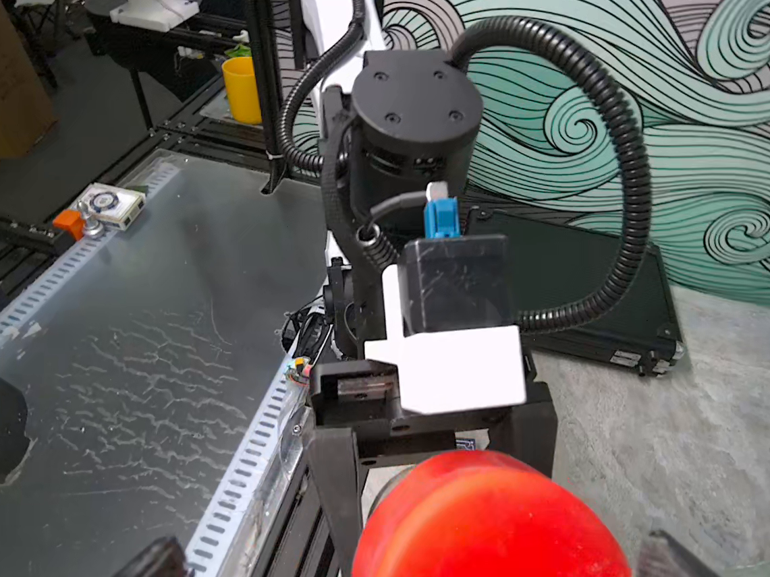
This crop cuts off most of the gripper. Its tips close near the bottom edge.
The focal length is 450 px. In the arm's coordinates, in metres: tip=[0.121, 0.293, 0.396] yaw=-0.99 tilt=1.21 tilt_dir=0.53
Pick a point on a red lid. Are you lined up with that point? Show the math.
Red lid: at (495, 572)
Where the gripper would land, going straight down: (404, 558)
Error right in the picture: about 0.019 m
Error up in the picture: about -0.003 m
Picture right, in the arm's axes = (cos(yaw), sin(yaw)) = (cos(-0.99), sin(-0.99)) = (0.549, -0.836)
Picture up, in the arm's axes = (-sin(yaw), cos(yaw)) = (0.836, 0.549)
Move = error right * picture right + error up * picture up = 0.019 * (0.549, -0.836) + (-0.003) * (0.836, 0.549) = (0.008, -0.018) m
Goal = tip + move = (0.121, 0.293) + (0.008, -0.018) = (0.129, 0.275) m
Length of the move = sqrt(0.008^2 + (-0.018)^2) = 0.01970 m
Lined up (within 0.02 m)? 0.01970 < 0.02, so yes
